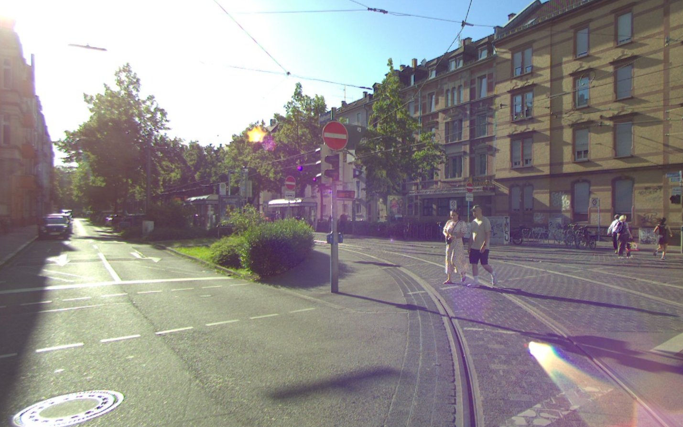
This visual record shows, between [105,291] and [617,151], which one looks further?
[617,151]

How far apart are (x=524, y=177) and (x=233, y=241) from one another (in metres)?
29.5

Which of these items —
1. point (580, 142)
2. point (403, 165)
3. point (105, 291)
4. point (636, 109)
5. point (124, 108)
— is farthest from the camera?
point (124, 108)

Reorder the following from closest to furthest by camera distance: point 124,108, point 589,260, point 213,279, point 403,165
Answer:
point 213,279 < point 589,260 < point 403,165 < point 124,108

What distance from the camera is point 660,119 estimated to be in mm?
29515

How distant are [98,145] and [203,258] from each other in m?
36.6

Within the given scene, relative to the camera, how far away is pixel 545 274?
11.3 meters

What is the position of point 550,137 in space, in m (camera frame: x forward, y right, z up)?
(36.56, 16.43, 5.73)

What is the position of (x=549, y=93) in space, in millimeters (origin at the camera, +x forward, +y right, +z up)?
(37418, 16767, 9293)

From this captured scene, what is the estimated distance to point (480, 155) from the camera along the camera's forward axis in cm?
4351

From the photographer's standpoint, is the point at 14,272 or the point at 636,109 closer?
the point at 14,272

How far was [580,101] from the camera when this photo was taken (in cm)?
3476

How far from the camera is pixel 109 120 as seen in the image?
161 feet

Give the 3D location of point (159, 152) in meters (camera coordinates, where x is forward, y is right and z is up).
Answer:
(50.03, -18.79, 6.06)

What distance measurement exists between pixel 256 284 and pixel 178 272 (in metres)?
3.46

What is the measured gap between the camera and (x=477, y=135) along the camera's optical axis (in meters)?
43.5

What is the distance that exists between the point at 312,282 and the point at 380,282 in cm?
147

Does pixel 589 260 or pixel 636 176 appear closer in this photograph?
pixel 589 260

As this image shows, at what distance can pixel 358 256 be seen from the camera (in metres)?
16.4

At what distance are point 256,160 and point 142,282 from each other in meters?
36.9

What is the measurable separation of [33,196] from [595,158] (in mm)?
65856

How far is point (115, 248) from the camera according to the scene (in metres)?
19.9

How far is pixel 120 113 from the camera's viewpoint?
159ft
